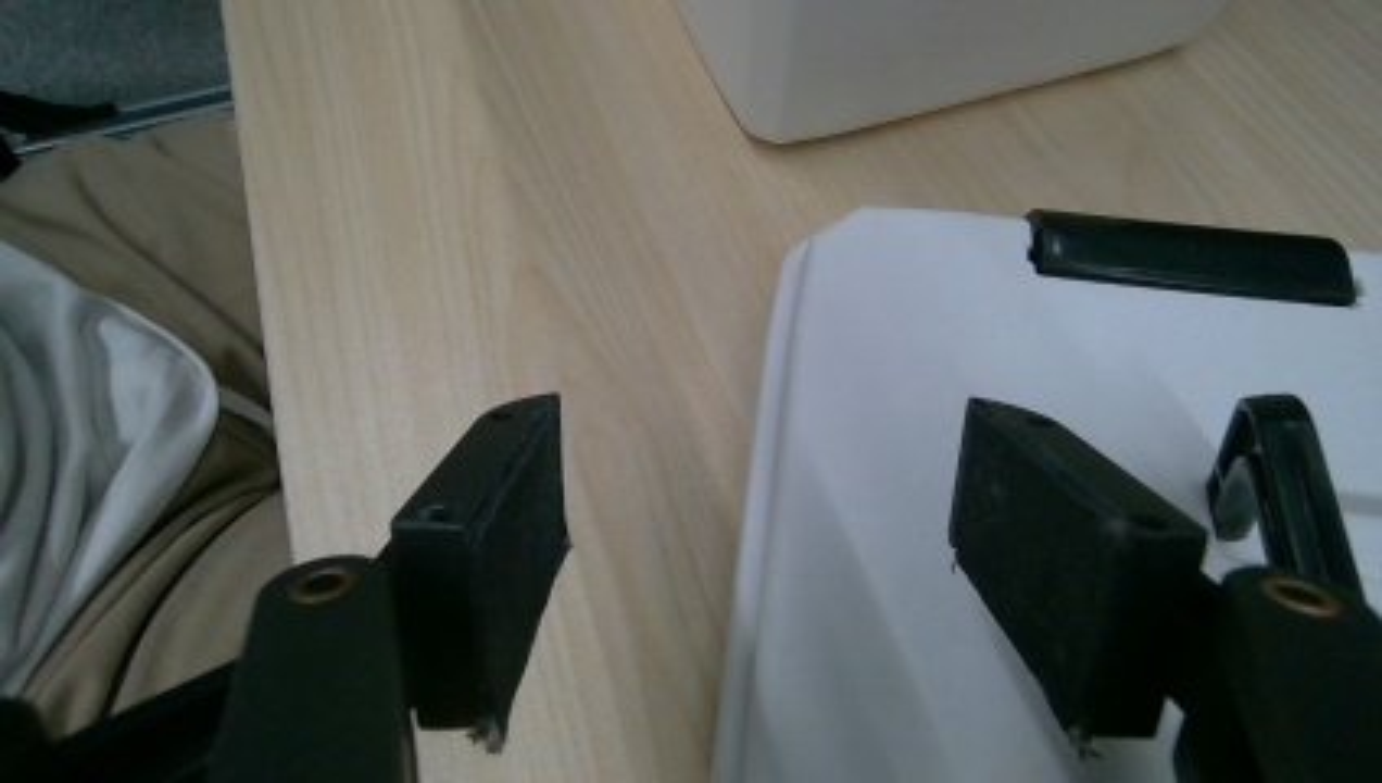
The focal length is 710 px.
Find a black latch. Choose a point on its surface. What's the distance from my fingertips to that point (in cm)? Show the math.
Where the fingertips would meet: at (746, 432), depth ≈ 11.2 cm
Black latch: at (1191, 259), depth ≈ 15.8 cm
Ahead = object depth - fingertip depth = 15.8 - 11.2 = 4.6 cm
Right of the fingertips ≈ 10.4 cm
Down from the fingertips ≈ -3.6 cm
Straight-line distance = √(ahead² + right² + down²) = √(4.6² + 10.4² + (-3.6)²) = 11.9 cm
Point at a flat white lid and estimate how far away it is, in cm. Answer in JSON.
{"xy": [914, 327], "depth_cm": 15.6}
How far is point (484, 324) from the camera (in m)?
0.191
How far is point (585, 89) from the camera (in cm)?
22.9
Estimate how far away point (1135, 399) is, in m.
0.147
